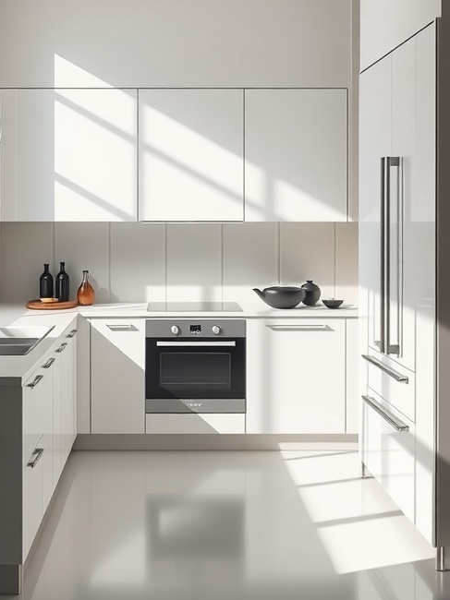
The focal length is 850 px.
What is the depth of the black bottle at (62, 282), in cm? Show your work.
Endpoints: (62, 262), (62, 302)
Real size ≈ 26.9 cm
Size in the image = 302 - 262 = 40 px
Depth = focal length · real size / size in the image = 850 · 26.9 / 40 = 571.6 cm
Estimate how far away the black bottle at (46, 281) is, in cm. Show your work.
Endpoints: (46, 263), (46, 299)
Real size ≈ 24.0 cm
Size in the image = 299 - 263 = 36 px
Depth = focal length · real size / size in the image = 850 · 24.0 / 36 = 566.7 cm
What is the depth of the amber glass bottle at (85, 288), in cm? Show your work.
Endpoints: (86, 270), (85, 306)
Real size ≈ 24.1 cm
Size in the image = √((86 - 85)² + (306 - 270)²) = 36 px
Depth = focal length · real size / size in the image = 850 · 24.1 / 36 = 569.0 cm
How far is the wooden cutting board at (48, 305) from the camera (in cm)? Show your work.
Endpoints: (25, 305), (77, 305)
Real size ≈ 33.4 cm
Size in the image = 77 - 25 = 52 px
Depth = focal length · real size / size in the image = 850 · 33.4 / 52 = 546.0 cm
